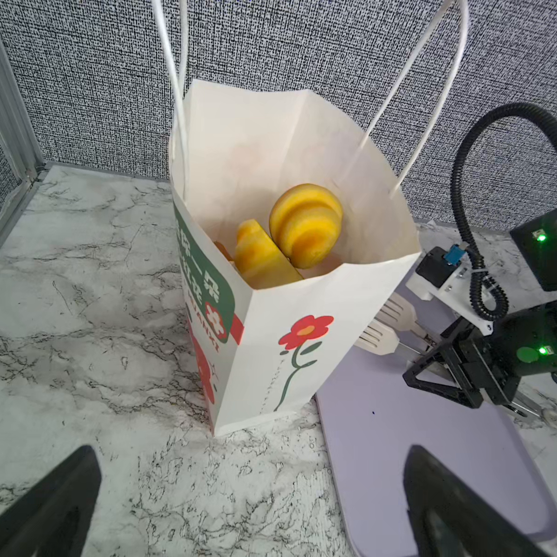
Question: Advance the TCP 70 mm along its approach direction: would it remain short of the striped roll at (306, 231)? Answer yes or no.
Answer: yes

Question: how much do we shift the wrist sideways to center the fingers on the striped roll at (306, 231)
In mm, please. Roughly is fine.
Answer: From here, 48 mm to the right.

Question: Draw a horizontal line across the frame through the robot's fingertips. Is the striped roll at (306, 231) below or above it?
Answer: The striped roll at (306, 231) appears above the robot's fingertips in the frame.

